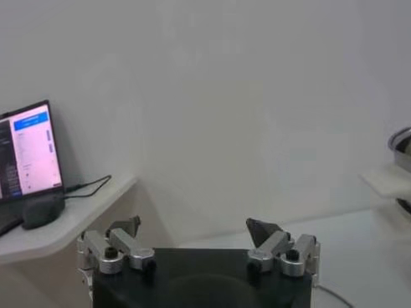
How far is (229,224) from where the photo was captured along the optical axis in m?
0.689

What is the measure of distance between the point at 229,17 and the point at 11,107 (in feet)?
2.051

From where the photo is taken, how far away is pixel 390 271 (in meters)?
0.441

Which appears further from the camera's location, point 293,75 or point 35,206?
point 293,75

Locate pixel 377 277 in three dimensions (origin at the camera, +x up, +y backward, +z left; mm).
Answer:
(-187, -435, -260)

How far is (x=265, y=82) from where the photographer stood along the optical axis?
62.2cm

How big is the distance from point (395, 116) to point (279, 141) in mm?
232

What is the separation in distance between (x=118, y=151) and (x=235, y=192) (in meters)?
0.314

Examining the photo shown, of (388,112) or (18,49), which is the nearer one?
(388,112)

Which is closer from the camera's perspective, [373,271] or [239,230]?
[373,271]

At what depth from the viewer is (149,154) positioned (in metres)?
0.689

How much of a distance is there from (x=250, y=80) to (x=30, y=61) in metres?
0.569

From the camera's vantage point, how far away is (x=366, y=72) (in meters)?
0.594

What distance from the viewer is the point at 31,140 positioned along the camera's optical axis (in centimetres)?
69.1

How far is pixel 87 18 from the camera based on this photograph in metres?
0.650

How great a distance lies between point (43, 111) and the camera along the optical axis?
26.90 inches

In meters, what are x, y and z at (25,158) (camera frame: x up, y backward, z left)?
(-0.012, -0.694, 0.479)
